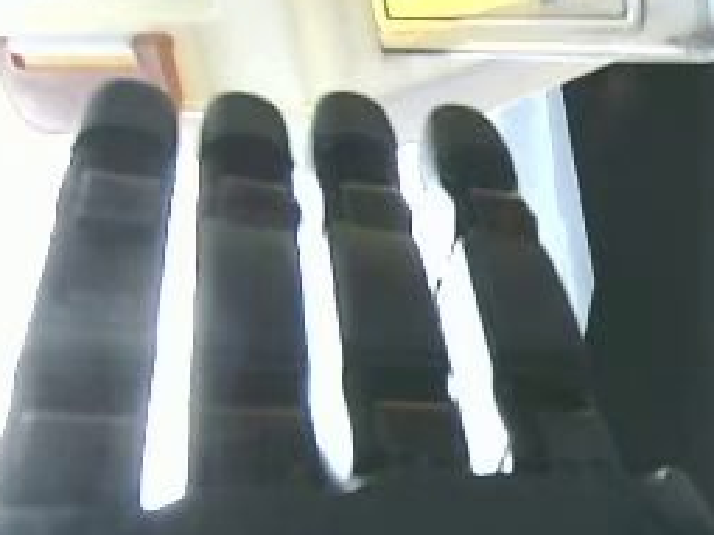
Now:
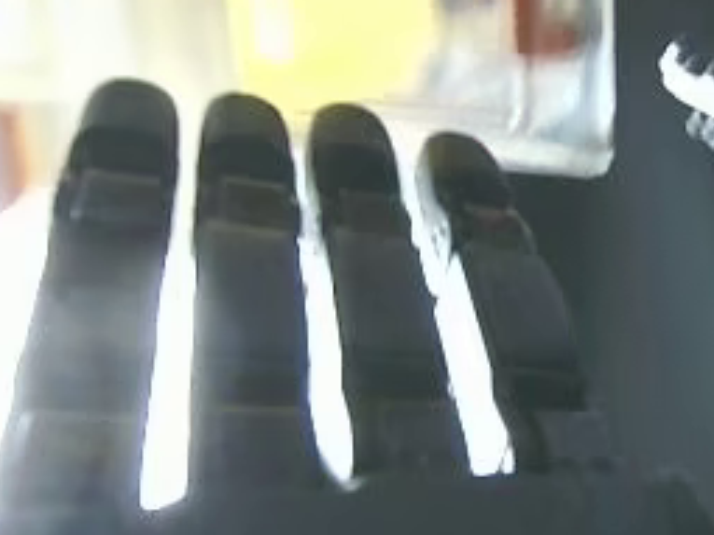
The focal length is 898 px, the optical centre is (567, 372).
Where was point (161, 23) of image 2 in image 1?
out of view
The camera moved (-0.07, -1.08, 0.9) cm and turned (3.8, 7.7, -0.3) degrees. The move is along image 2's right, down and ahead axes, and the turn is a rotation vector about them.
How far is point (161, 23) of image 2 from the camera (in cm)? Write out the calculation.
Same point in image 1: out of view, so can't triangulate
Estimated depth ~ 19.9 cm
